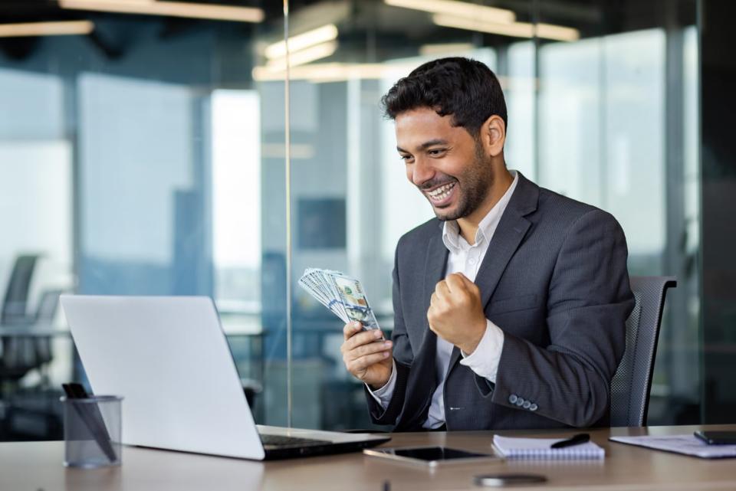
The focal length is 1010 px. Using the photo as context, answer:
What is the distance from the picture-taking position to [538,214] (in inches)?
93.3

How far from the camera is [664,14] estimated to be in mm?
5004

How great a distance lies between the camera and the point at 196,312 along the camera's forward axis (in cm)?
156

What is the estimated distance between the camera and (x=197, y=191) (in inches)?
185

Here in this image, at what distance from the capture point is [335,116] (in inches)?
187

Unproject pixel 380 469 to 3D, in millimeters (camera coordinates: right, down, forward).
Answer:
(20, 346, 1561)

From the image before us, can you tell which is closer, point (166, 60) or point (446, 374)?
point (446, 374)

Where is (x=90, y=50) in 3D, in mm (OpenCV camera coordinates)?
(-1303, -917, 4734)

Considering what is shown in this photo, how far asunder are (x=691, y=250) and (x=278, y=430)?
3.51m

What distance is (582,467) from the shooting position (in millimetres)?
1554

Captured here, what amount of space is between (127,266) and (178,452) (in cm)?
307

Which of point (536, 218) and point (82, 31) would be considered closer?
point (536, 218)

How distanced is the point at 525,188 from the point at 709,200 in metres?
2.85

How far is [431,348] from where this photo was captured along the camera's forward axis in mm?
2393

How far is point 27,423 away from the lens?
483 cm

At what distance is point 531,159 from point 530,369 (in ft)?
10.2

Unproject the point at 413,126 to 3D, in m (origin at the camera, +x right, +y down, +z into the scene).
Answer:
(0.11, -0.28, 2.39)

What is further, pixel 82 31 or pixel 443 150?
pixel 82 31

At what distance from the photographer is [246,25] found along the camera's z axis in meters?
4.70

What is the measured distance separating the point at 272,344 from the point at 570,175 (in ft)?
5.48

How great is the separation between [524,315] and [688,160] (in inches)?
119
